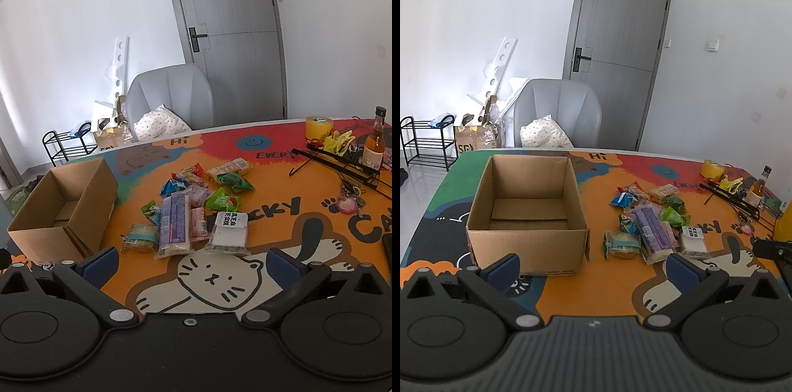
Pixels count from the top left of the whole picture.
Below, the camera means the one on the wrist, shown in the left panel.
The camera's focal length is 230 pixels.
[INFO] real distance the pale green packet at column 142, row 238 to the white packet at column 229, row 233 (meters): 0.14
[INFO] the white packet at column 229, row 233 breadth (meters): 0.05
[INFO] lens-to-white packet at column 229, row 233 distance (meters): 0.34
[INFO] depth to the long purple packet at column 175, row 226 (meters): 0.36
